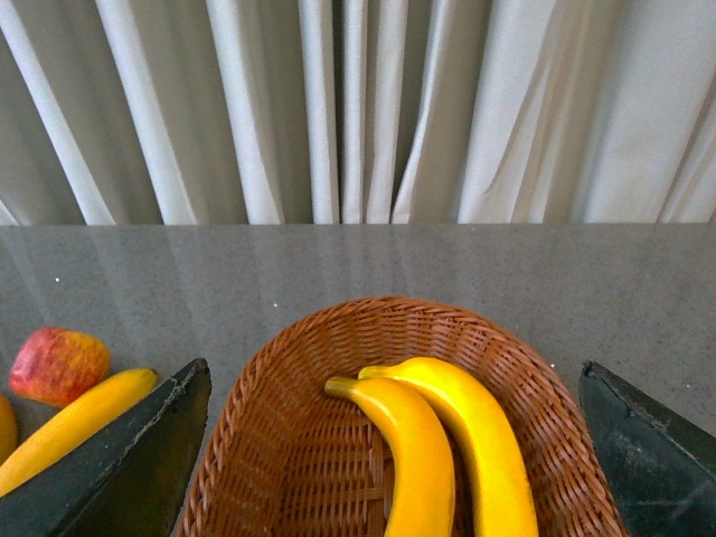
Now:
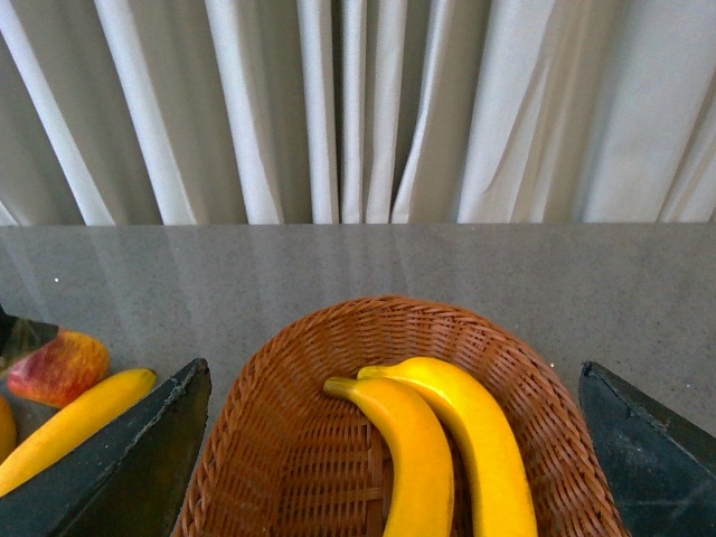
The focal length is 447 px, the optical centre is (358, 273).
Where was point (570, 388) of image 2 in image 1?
[570, 388]
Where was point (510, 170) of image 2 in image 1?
[511, 171]
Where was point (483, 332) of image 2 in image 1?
[484, 333]
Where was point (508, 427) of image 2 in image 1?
[509, 427]
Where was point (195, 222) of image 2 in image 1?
[195, 221]
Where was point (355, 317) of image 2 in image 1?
[356, 317]
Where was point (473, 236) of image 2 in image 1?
[474, 237]
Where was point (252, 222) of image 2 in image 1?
[252, 222]
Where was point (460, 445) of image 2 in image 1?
[461, 445]
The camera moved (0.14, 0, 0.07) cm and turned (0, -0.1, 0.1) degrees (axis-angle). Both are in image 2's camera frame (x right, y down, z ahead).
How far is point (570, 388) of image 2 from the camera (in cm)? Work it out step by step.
Same point in image 1: (570, 388)
Lens distortion: small
Without the rotation = (570, 388) rotated by (0, 0.1, -0.1) degrees = (571, 388)
Disparity in x = 571 − 570 = 1 px, too small to triangulate
Estimated depth ≈ 39.6 cm
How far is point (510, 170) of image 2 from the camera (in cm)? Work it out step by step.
Same point in image 1: (511, 171)
Lens distortion: small
Without the rotation = (511, 171) rotated by (0, 0.1, -0.1) degrees = (512, 171)
Disparity in x = 512 − 510 = 2 px, too small to triangulate
Estimated depth ≈ 59.8 cm
